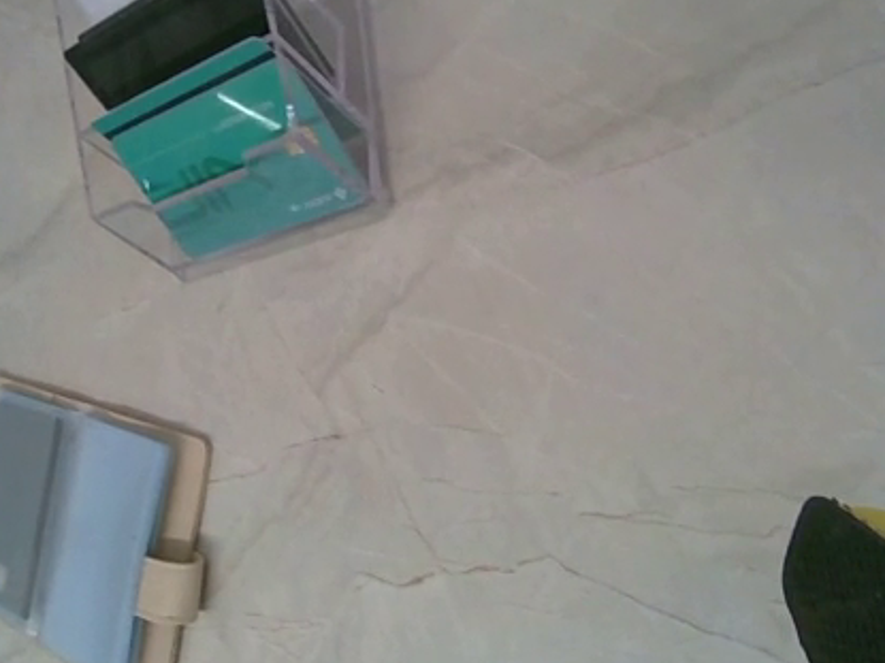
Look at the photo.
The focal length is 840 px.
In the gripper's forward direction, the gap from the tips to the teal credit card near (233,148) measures 8.2 in.
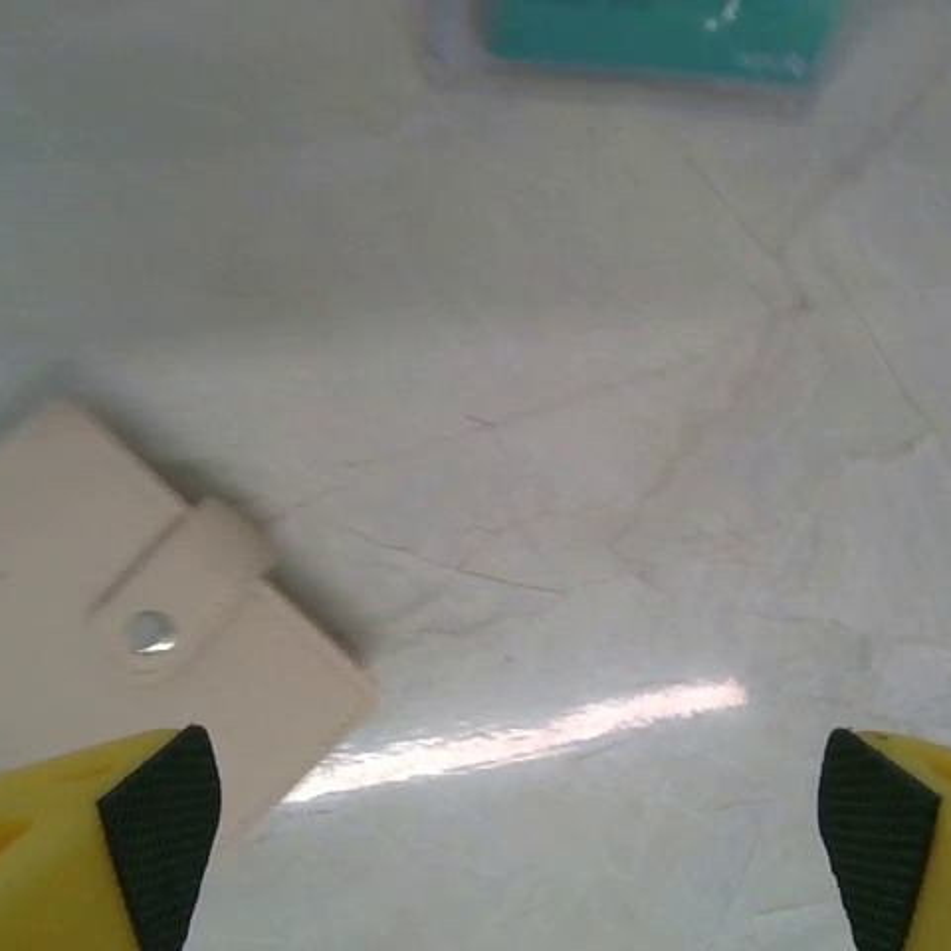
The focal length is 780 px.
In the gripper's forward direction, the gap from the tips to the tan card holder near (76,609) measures 3.4 in.
